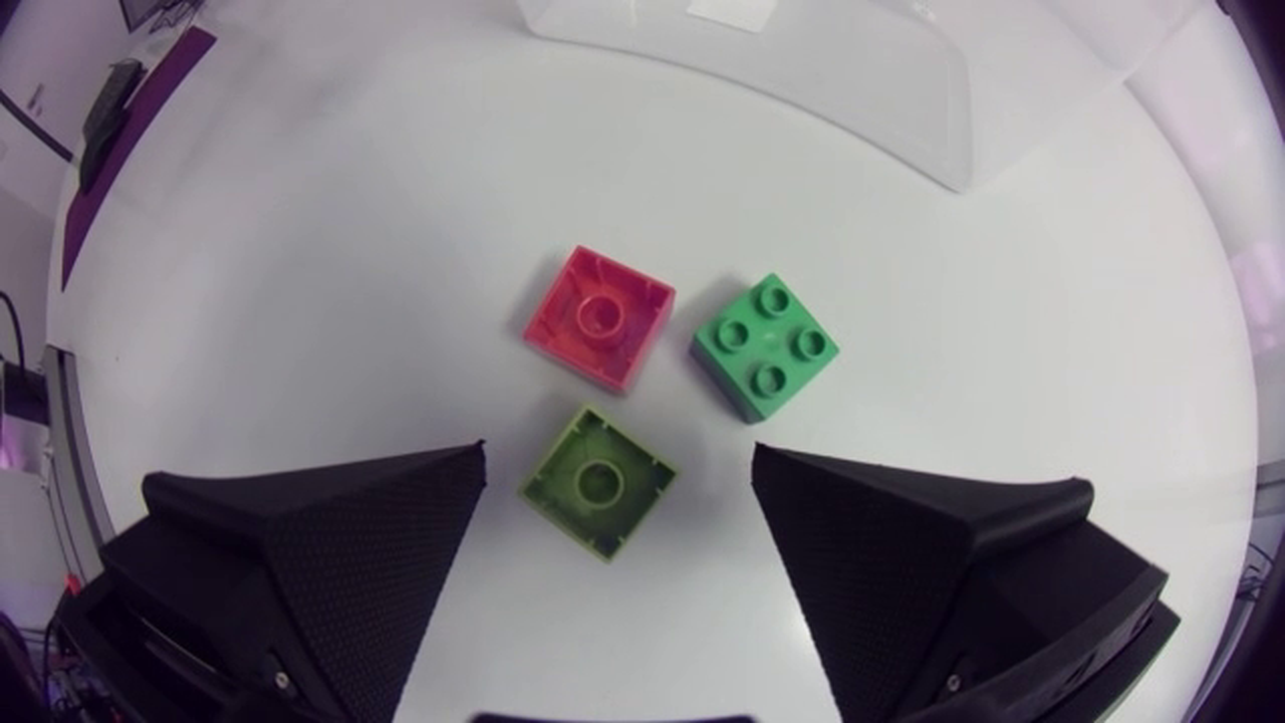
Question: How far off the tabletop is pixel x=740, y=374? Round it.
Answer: 0.02 m.

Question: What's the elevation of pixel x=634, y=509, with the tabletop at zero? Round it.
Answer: 0.02 m.

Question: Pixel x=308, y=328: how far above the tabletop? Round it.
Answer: 0.00 m.

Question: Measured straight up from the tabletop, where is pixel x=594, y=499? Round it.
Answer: 0.02 m.

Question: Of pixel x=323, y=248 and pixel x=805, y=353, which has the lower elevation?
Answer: Pixel x=323, y=248.

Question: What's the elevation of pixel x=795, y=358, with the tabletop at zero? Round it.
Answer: 0.02 m.

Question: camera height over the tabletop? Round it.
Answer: 0.14 m.

